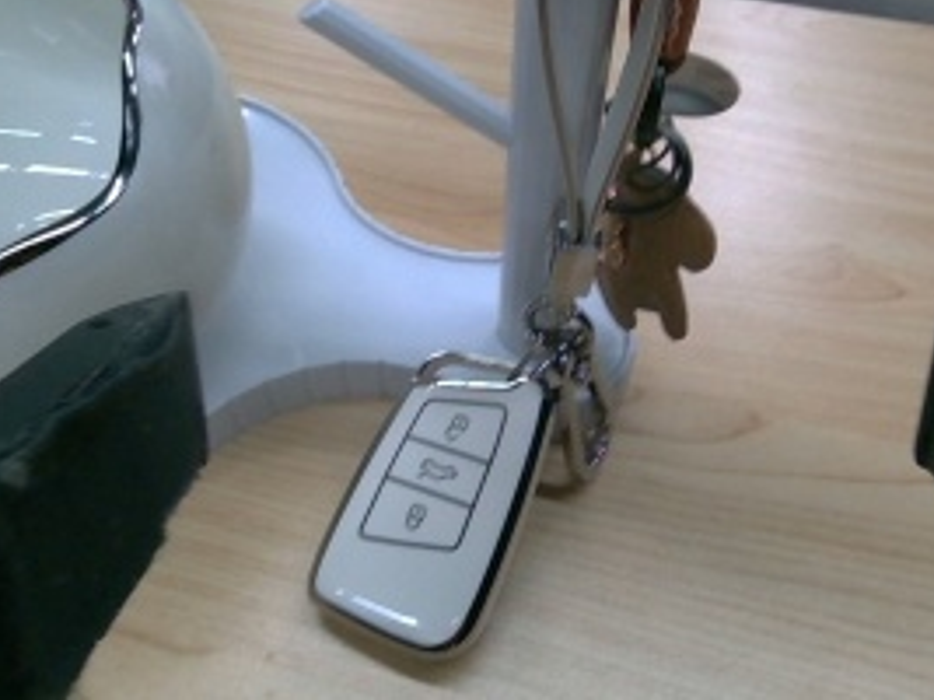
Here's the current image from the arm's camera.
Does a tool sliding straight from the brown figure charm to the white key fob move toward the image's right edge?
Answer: No.
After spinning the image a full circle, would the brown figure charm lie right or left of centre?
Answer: Right.
